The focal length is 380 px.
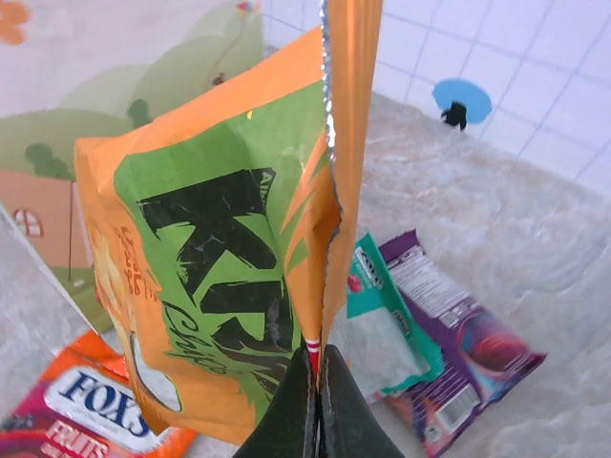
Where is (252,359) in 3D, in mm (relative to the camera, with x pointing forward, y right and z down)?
(119, -18, 42)

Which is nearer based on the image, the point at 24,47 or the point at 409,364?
the point at 24,47

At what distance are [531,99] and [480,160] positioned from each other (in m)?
0.100

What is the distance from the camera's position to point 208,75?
0.249m

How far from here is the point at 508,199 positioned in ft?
1.496

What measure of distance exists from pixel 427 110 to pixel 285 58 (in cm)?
56.8

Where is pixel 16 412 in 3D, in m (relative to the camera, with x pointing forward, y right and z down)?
(0.260, -0.206, 0.129)

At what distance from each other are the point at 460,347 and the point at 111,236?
27.0cm

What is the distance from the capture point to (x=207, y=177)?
3.58 inches

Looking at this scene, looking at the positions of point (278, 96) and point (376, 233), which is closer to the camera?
point (278, 96)

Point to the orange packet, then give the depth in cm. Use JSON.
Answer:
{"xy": [219, 287], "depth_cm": 10.8}

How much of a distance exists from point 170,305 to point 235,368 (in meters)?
0.031

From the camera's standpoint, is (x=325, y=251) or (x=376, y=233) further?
(x=376, y=233)

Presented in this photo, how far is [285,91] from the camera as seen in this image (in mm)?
75

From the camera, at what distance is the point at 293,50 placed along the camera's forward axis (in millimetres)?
76

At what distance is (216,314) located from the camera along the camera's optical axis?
11.4 cm

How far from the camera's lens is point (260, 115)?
7.7cm

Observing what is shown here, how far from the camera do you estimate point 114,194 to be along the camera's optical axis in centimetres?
11.0
